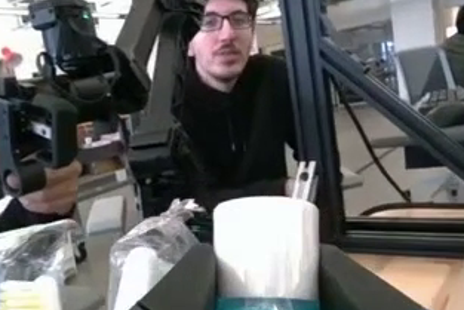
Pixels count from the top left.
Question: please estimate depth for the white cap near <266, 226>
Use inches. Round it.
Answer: About 4 in.

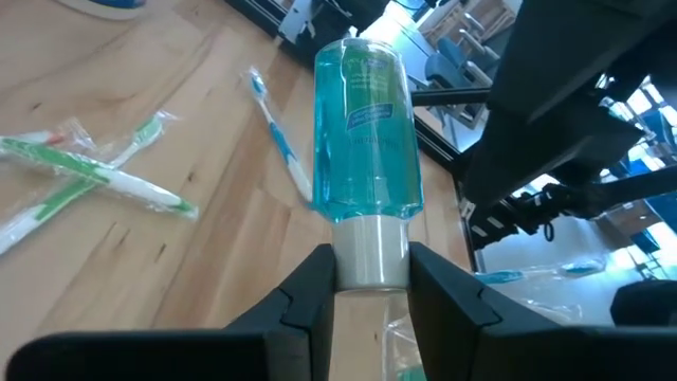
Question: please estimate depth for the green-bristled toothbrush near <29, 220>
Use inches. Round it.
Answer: About 8 in.

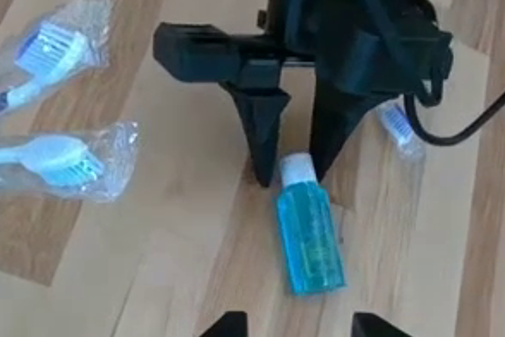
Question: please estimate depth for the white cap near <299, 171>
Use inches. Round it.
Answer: About 14 in.

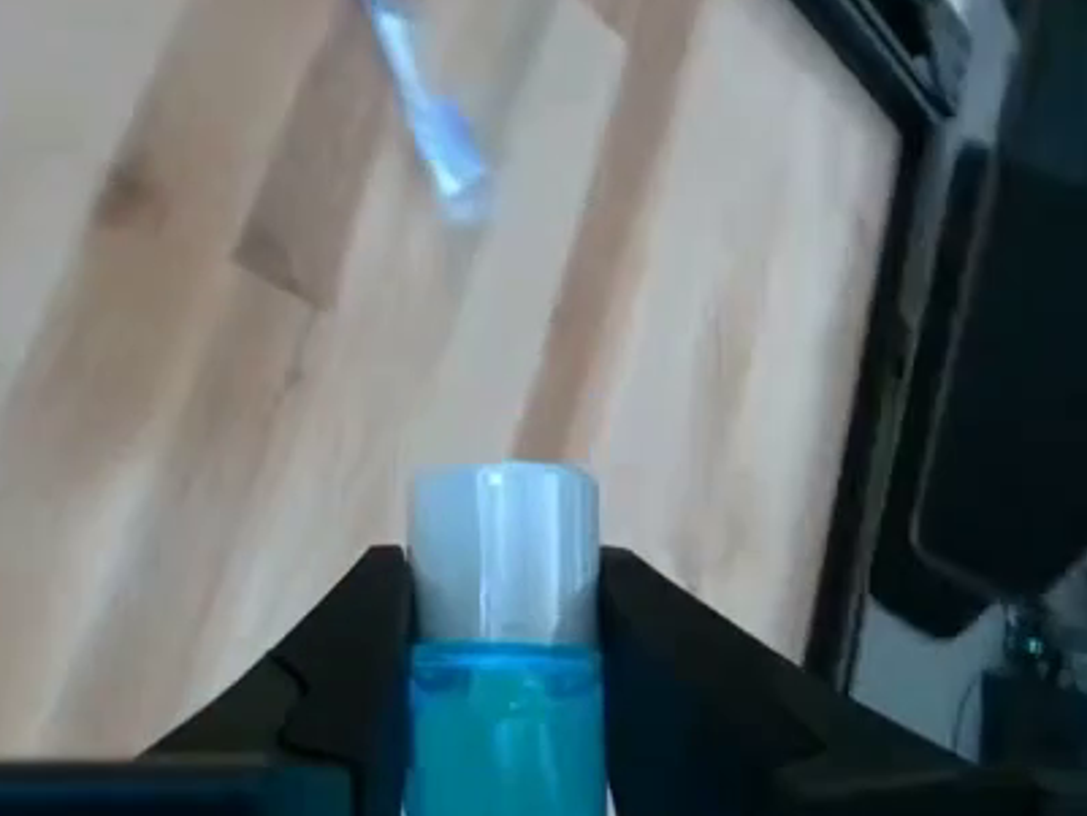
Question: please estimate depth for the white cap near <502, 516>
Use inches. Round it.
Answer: About 4 in.

